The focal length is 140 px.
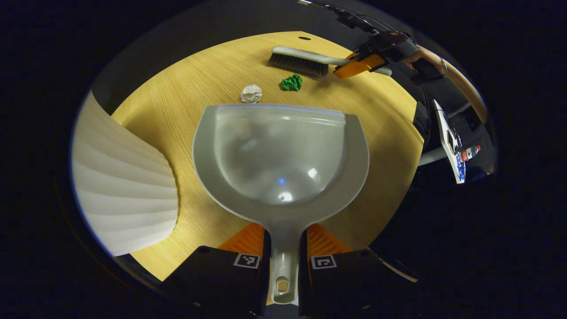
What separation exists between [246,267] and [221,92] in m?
0.293

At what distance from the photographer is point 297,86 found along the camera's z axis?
0.240 meters

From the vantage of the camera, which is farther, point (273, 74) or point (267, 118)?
point (273, 74)

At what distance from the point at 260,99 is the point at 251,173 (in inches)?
6.28

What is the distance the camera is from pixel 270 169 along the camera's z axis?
16.5cm

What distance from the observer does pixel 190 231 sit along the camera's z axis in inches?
6.47

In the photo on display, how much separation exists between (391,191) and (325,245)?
9.29 inches

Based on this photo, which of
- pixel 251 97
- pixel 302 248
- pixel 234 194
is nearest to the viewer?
pixel 302 248

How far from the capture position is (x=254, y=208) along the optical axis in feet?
0.465

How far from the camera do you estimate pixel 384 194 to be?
21.9cm

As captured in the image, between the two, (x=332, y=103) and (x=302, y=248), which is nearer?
(x=302, y=248)

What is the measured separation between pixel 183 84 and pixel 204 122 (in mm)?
212

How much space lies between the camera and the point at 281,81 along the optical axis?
9.44 inches

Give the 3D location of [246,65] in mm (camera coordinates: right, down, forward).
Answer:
(-86, -257, 251)

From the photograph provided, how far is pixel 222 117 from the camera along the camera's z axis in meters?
0.162

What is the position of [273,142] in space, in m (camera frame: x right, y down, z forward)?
(-0.011, -0.027, 0.168)

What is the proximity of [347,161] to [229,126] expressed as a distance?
15.6 cm

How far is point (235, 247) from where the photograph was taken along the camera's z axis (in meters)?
0.081

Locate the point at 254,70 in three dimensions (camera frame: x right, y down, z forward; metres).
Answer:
(-0.063, -0.232, 0.250)

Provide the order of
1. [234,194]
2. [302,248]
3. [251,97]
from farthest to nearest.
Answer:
[251,97], [234,194], [302,248]

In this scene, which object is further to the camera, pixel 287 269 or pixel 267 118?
pixel 267 118

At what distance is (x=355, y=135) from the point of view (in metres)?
0.161

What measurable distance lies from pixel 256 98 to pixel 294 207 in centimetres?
20.4
